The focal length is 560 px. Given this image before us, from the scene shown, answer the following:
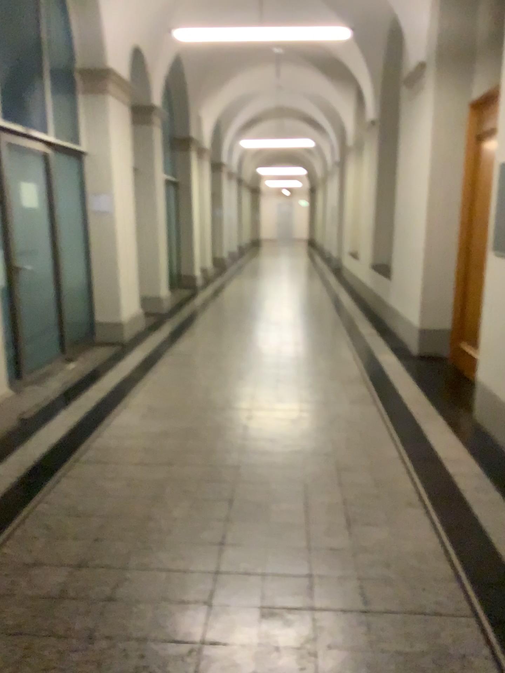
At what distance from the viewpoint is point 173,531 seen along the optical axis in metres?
2.65

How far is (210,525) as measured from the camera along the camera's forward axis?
269 centimetres

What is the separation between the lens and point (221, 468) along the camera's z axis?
3.30m

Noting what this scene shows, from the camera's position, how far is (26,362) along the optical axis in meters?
4.80

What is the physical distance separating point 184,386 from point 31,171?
237 centimetres

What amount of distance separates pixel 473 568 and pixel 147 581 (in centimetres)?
138

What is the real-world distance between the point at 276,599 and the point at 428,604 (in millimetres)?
592

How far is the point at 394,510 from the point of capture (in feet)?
9.32

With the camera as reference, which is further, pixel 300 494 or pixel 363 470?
pixel 363 470

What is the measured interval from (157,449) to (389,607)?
184cm

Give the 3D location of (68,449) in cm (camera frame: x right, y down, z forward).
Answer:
(-117, 77, 356)

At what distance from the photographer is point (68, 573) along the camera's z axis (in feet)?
7.68

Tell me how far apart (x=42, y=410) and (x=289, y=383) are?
6.62 ft

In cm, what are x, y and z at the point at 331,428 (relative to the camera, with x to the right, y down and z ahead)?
(56, 70, 389)

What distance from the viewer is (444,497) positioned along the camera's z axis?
2986 mm

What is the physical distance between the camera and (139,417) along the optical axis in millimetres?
4074

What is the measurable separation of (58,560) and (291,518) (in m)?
1.10

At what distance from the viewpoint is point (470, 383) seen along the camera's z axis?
4605 millimetres

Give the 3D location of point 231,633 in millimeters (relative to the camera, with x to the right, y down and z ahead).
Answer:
(-72, 1099, 2004)
